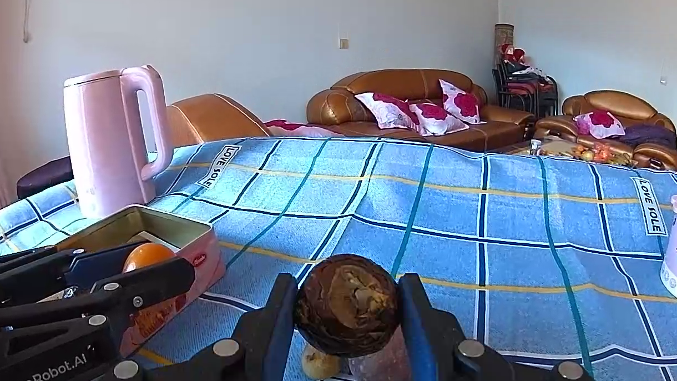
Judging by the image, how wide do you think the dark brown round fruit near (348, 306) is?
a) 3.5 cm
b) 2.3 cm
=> a
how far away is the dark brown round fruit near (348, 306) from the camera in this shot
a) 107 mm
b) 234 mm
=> a
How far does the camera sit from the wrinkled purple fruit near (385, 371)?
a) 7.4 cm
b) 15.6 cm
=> b
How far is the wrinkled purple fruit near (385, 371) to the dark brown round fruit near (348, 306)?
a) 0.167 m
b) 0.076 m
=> b
